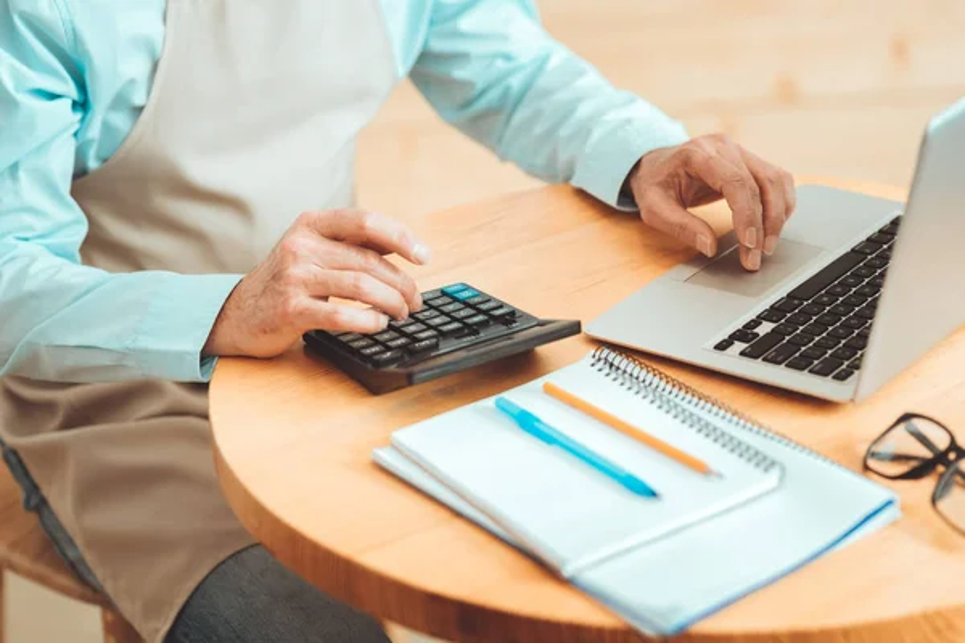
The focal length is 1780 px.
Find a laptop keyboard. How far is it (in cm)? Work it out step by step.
Location: (822, 315)
Edge pixels: (763, 360), (899, 224)
Apparent size = √((899 − 763)² + (360 − 224)²) = 192 px
Real size ≈ 15.0 cm
Distance from the camera = focal length × real size ÷ apparent size = 1780 × 15.0 ÷ 192 = 139.1 cm
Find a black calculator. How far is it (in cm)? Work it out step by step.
Location: (436, 338)
Edge pixels: (317, 354), (578, 322)
Apparent size = √((578 − 317)² + (354 − 322)²) = 263 px
Real size ≈ 19.6 cm
Distance from the camera = focal length × real size ÷ apparent size = 1780 × 19.6 ÷ 263 = 132.7 cm
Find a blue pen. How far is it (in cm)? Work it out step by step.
Location: (573, 447)
Edge pixels: (496, 401), (658, 497)
Apparent size = √((658 − 496)² + (497 − 401)²) = 188 px
Real size ≈ 12.8 cm
Distance from the camera = focal length × real size ÷ apparent size = 1780 × 12.8 ÷ 188 = 121.2 cm
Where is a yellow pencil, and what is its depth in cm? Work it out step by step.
Location: (629, 430)
Edge pixels: (544, 384), (718, 475)
Apparent size = √((718 − 544)² + (475 − 384)²) = 196 px
Real size ≈ 13.1 cm
Distance from the camera = focal length × real size ÷ apparent size = 1780 × 13.1 ÷ 196 = 119.0 cm
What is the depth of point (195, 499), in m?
1.541
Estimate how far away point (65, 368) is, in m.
1.450
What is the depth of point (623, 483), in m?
1.149
